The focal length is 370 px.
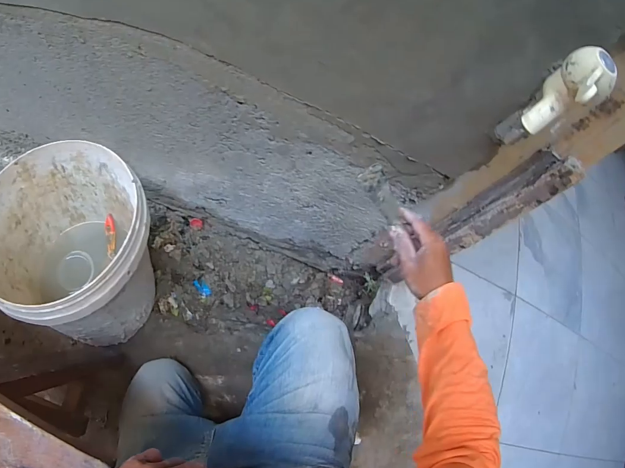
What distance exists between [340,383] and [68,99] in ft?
2.273

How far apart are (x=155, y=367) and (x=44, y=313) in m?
0.275

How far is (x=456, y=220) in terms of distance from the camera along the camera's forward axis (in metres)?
0.568

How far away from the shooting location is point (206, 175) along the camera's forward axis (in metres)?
0.680

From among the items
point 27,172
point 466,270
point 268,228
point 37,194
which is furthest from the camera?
point 466,270

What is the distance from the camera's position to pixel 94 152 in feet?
1.759

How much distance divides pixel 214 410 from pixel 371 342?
364 millimetres

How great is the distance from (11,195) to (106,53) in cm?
32.0

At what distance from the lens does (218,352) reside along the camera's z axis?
0.727 meters

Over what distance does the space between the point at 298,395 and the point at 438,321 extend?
219 millimetres

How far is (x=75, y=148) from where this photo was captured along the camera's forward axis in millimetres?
523

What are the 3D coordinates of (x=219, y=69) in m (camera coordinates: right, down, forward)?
(-0.112, -0.213, 0.425)

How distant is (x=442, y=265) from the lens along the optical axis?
433 mm

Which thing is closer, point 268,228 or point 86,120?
point 86,120

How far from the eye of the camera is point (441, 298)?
0.410m

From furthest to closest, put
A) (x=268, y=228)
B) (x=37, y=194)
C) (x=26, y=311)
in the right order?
(x=268, y=228)
(x=37, y=194)
(x=26, y=311)

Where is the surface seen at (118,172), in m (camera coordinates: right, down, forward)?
(-0.325, -0.109, 0.553)

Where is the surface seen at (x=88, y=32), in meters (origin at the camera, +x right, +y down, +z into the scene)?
(-0.301, -0.297, 0.388)

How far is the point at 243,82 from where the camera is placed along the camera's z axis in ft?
1.435

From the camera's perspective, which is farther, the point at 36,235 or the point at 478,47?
the point at 36,235

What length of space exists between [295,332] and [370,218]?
24.5 centimetres

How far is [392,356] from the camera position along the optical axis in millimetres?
749

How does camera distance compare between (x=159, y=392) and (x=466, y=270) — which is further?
(x=466, y=270)
